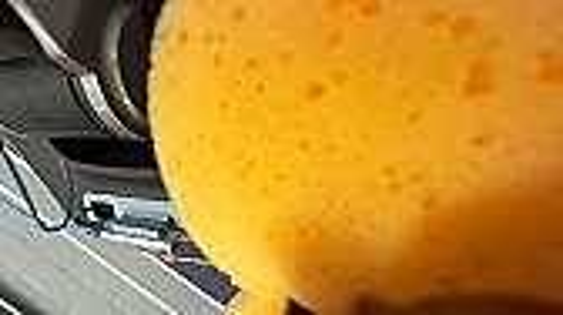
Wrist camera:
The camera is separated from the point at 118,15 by 21.4 centimetres.
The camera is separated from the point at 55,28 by 18.8 centimetres.
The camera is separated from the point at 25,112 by 24.7 centimetres.
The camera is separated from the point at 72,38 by 19.5 centimetres.
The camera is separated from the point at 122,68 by 21.9 centimetres.
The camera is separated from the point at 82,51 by 20.1 centimetres.
